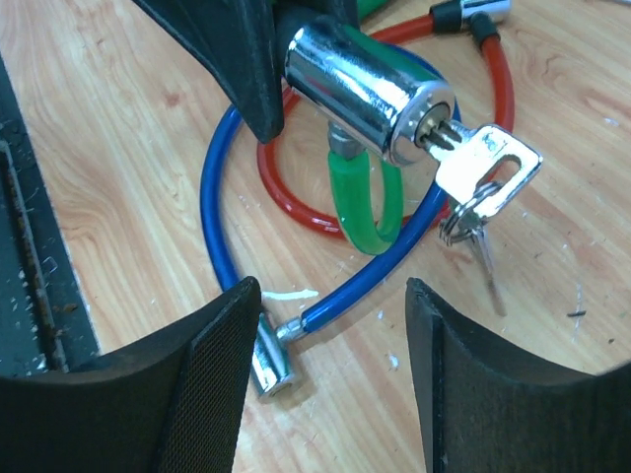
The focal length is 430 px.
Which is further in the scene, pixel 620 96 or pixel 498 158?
pixel 620 96

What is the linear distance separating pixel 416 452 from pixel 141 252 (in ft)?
0.680

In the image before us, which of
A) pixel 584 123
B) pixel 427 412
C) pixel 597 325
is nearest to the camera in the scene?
pixel 427 412

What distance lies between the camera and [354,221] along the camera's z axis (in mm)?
137

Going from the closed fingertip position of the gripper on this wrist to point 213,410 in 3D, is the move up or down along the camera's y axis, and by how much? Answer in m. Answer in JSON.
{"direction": "down", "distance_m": 0.022}

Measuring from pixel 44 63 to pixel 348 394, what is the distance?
419mm

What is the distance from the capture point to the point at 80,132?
360 mm

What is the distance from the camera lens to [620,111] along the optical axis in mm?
271

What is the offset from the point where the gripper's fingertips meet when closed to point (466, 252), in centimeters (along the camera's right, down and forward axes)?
(8.3, -0.9, 9.4)

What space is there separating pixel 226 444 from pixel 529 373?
0.079 metres

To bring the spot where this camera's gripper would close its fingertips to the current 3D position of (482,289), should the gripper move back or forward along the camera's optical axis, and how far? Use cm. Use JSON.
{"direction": "forward", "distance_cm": 8.2}

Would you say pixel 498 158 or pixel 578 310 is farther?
pixel 578 310

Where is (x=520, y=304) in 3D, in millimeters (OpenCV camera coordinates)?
(112, 37, 223)

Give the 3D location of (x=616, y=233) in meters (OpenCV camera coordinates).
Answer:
(0.175, -0.002, 0.231)

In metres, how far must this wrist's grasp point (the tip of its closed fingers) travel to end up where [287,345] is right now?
0.097

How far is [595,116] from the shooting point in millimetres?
272

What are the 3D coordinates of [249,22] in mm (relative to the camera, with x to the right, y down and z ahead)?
(-16, -53, 105)

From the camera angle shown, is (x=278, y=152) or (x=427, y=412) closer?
(x=427, y=412)

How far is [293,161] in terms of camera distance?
11.88 inches

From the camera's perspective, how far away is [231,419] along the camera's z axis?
0.377 ft

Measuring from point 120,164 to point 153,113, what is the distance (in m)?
0.052

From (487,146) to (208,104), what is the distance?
0.304 metres

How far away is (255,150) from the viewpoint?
31.4cm

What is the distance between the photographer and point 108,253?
0.961 ft

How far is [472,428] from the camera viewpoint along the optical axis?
67 millimetres

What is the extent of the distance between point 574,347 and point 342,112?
0.188m

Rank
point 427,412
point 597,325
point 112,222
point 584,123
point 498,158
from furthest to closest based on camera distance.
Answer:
point 112,222
point 584,123
point 597,325
point 427,412
point 498,158
